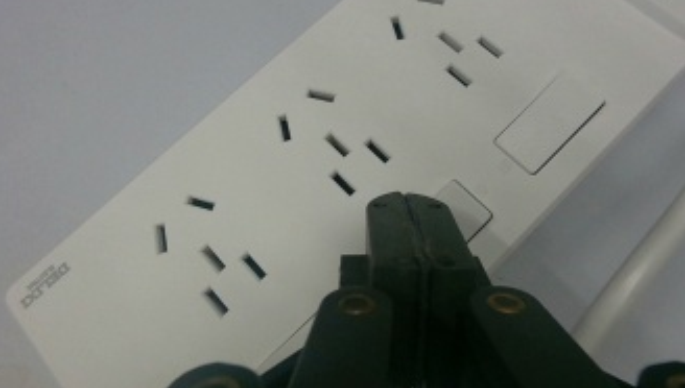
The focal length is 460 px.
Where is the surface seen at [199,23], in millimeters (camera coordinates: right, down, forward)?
(-54, -64, 175)

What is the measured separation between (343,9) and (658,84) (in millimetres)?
91

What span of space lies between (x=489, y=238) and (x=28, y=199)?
15.4cm

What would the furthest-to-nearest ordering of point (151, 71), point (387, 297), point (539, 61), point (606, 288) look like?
1. point (151, 71)
2. point (539, 61)
3. point (606, 288)
4. point (387, 297)

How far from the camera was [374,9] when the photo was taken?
0.137 meters

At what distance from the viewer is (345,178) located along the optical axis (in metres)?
0.121

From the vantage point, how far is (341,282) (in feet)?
0.281

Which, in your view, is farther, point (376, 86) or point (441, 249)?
point (376, 86)

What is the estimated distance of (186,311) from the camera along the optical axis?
11.6 cm

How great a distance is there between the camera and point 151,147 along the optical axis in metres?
0.161

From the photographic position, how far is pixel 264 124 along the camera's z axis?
130 millimetres

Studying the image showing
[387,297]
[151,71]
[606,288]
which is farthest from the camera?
[151,71]

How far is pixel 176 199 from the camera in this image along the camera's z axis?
12.6 cm

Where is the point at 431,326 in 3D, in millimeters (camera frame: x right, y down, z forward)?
(15, 22, 75)

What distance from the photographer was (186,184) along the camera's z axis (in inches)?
5.01

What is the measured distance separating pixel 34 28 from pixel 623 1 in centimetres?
20.9

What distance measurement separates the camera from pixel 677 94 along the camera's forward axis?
14.1cm

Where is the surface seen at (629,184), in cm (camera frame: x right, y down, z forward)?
(8.8, -0.3, 13.4)

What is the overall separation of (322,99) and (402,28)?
3.2cm

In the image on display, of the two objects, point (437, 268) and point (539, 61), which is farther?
point (539, 61)

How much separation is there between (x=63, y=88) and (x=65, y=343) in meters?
0.101

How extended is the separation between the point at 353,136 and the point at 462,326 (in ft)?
0.215

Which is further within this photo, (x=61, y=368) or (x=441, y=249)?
(x=61, y=368)
